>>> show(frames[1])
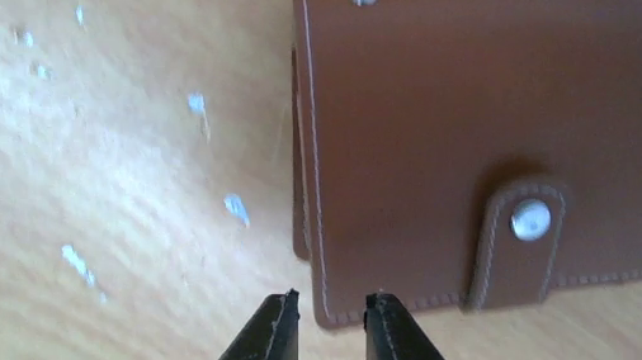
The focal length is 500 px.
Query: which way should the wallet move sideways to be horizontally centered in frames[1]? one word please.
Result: left
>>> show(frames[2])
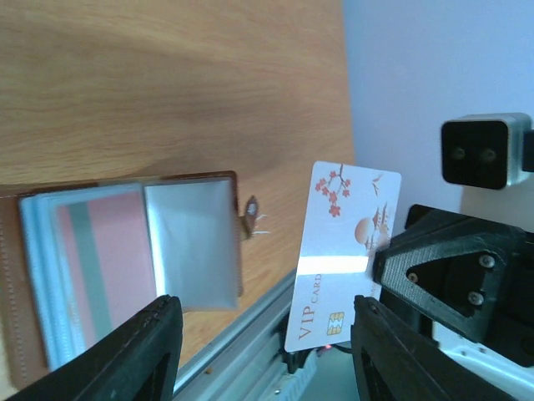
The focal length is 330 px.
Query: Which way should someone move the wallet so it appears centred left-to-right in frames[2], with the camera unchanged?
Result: right
